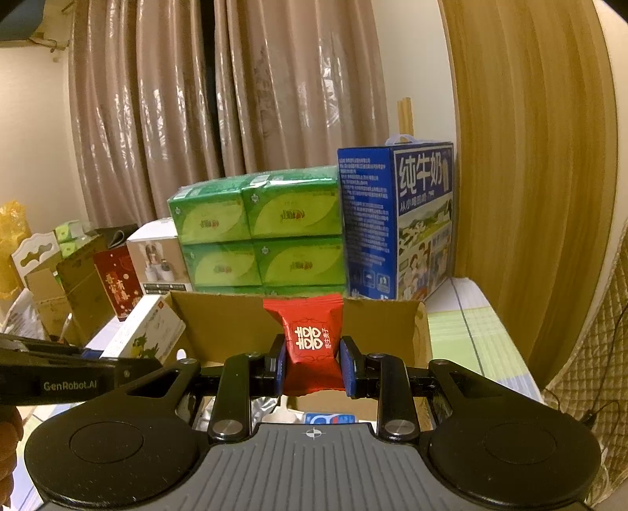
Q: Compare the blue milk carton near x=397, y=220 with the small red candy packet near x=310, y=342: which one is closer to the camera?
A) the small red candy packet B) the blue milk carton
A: A) the small red candy packet
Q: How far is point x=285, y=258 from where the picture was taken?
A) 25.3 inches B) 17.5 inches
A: B) 17.5 inches
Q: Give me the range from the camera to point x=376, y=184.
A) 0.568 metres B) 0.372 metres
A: B) 0.372 metres
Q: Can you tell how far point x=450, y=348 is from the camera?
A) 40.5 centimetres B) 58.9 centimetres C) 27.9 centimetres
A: A) 40.5 centimetres
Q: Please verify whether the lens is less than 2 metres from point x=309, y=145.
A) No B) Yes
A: B) Yes
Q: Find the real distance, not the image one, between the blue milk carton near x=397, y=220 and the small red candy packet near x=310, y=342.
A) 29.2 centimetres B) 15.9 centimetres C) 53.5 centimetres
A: A) 29.2 centimetres
